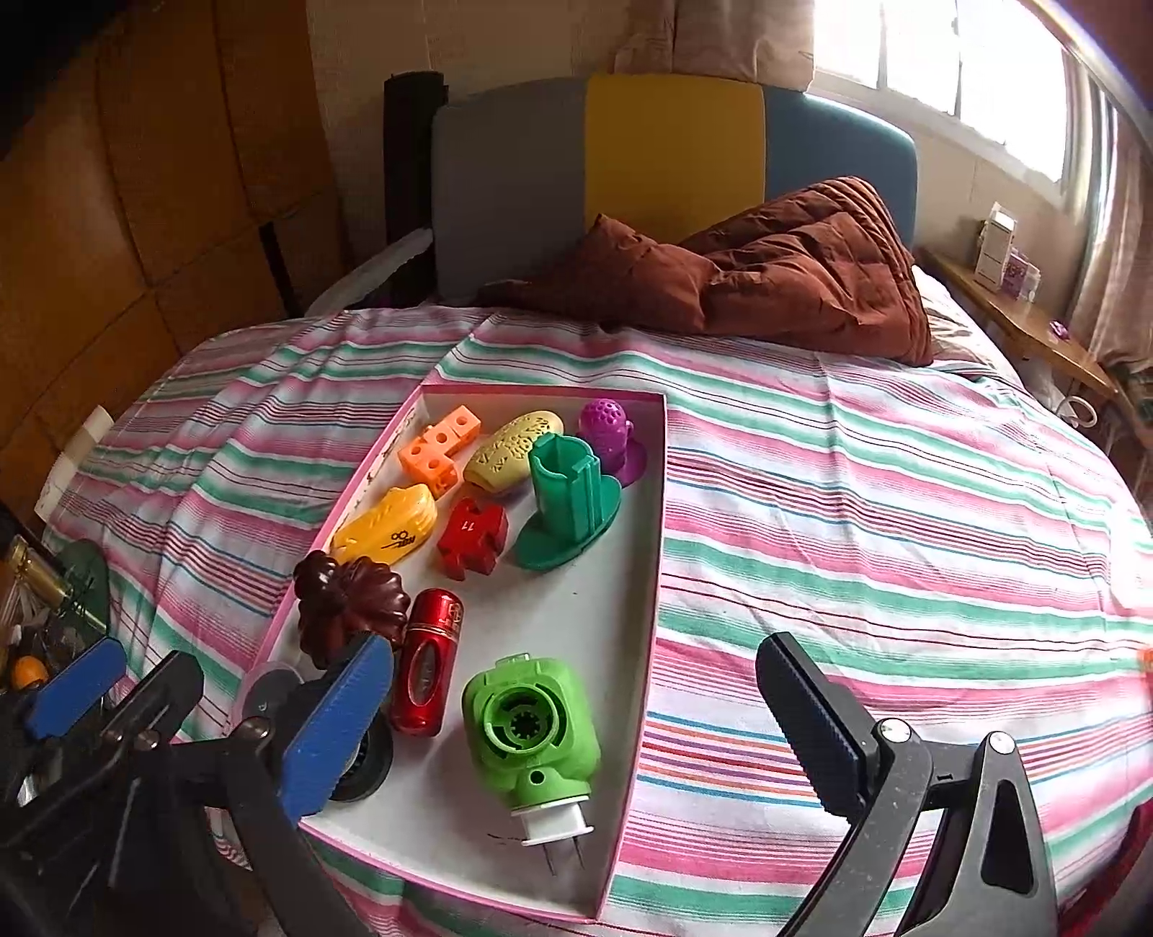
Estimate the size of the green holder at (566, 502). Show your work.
True size ~ 6.9 cm
Edge pixels: (560, 566), (581, 439)
Size in the image = sqrt((581 - 560)**2 + (566 - 439)**2) = 129 px
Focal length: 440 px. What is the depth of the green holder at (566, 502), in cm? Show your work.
Distance = focal length * true size / size in the image = 440 * 6.9 / 129 = 23.5 cm
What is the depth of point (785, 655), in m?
0.084
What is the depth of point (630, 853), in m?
0.141
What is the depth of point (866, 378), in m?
0.354
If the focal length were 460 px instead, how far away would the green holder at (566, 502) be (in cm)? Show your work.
Distance = focal length * true size / size in the image = 460 * 6.9 / 129 = 24.6 cm
